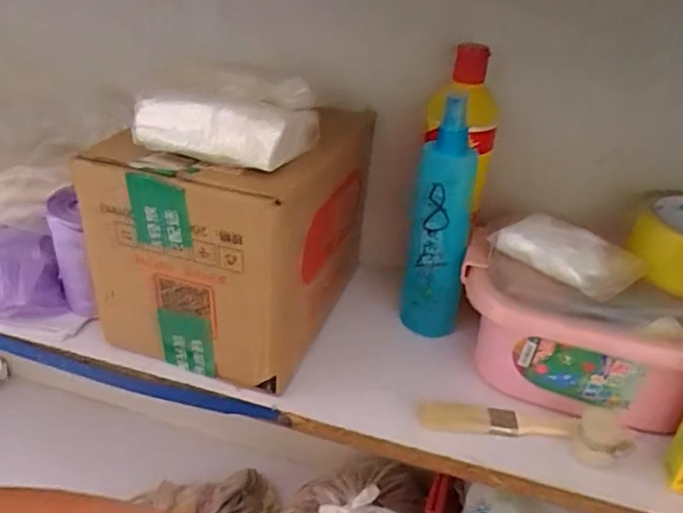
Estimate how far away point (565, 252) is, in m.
0.421
